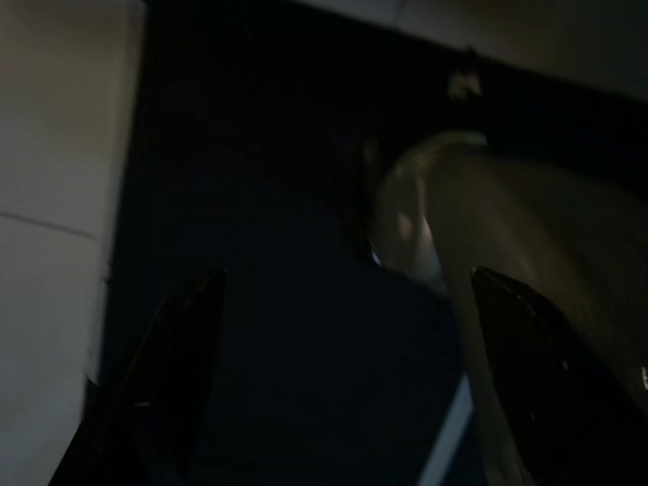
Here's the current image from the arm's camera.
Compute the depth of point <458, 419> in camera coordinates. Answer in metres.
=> 0.751
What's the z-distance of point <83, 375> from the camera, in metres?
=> 0.703
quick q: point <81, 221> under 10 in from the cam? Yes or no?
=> No.
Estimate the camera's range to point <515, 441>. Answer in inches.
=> 3.4
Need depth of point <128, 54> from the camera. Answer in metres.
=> 0.573
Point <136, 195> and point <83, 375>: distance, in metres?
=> 0.336
